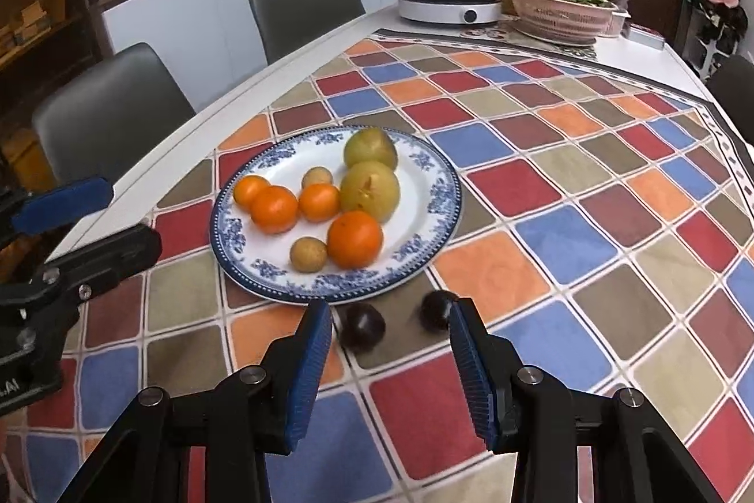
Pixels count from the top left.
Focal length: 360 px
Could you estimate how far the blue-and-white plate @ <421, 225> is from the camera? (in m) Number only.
0.27
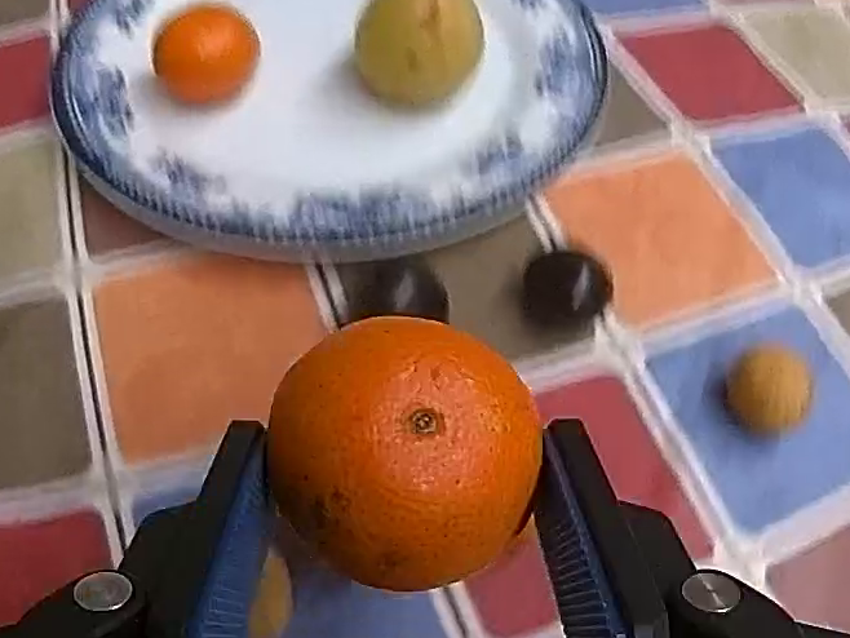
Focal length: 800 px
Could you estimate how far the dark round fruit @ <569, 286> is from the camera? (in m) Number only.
0.23
